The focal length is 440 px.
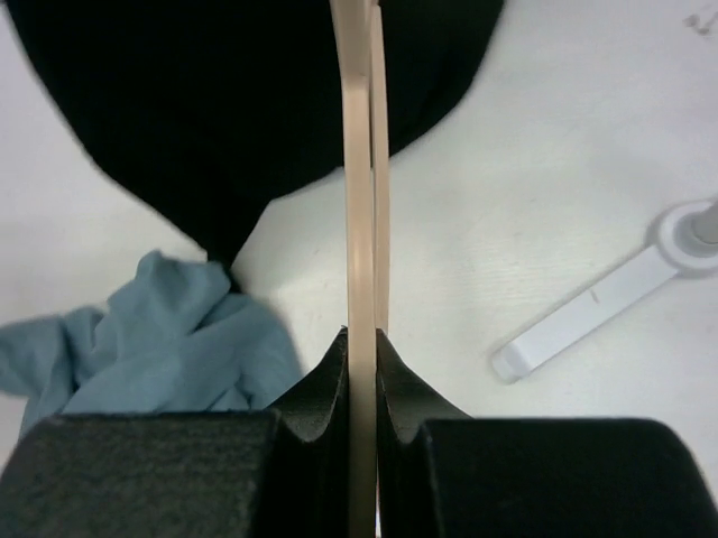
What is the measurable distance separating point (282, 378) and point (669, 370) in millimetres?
334

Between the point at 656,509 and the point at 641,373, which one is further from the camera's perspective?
the point at 641,373

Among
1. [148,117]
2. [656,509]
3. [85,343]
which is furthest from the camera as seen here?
[85,343]

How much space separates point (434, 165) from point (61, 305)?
19.03 inches

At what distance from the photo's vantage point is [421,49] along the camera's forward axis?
0.40m

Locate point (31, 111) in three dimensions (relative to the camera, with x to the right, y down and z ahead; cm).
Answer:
(-47.5, -23.3, 61.5)

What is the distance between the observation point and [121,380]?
0.38 metres

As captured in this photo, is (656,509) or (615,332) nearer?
(656,509)

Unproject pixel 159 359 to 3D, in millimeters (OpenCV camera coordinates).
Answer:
(-180, 72, 379)

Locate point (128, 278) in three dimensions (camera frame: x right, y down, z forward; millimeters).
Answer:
(-284, 3, 520)

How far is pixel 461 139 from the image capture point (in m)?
0.43

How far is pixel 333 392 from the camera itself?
0.09 m

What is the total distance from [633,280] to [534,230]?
90 millimetres

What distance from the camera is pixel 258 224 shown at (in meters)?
0.48

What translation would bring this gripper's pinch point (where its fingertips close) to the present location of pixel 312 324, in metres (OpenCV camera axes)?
(-0.054, 0.031, 0.295)

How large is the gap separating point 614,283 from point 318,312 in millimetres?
267

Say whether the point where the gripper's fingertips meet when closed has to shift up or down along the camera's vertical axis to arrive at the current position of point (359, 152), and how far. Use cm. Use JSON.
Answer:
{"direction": "up", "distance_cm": 5.0}

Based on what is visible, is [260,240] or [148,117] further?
[260,240]

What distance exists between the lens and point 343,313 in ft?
1.43

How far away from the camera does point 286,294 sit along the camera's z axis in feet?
1.50

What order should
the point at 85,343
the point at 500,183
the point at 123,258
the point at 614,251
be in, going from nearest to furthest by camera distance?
1. the point at 614,251
2. the point at 500,183
3. the point at 85,343
4. the point at 123,258

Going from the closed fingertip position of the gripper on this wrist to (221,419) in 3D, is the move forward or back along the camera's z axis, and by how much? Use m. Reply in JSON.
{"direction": "back", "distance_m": 0.115}

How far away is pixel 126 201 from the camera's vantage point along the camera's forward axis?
0.54 metres

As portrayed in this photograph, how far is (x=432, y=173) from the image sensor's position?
1.422 feet

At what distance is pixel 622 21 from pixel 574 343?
30.1 centimetres

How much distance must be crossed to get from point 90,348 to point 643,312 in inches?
20.73

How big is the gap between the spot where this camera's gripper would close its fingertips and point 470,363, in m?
0.27
